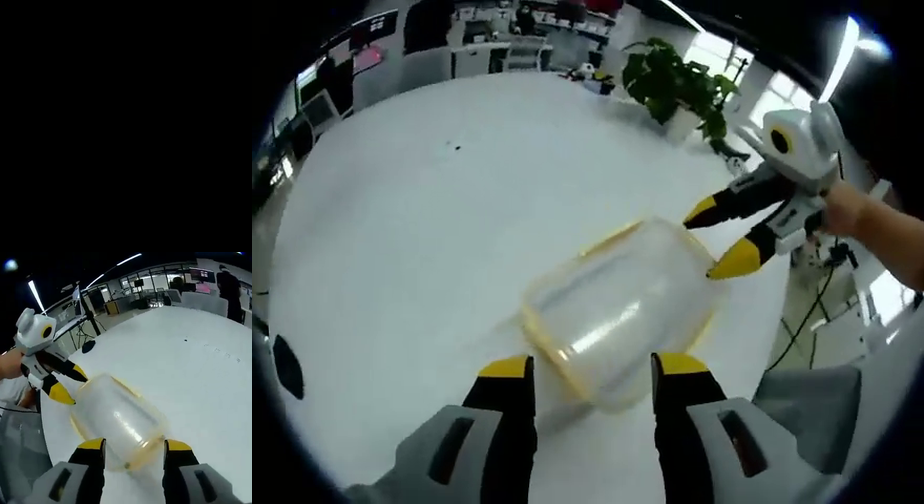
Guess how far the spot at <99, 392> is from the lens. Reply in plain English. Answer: I'd estimate 291 mm.
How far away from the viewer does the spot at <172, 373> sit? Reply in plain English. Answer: About 270 mm from the camera.
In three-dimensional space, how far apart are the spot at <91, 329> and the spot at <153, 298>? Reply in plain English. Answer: I get 2939 mm.
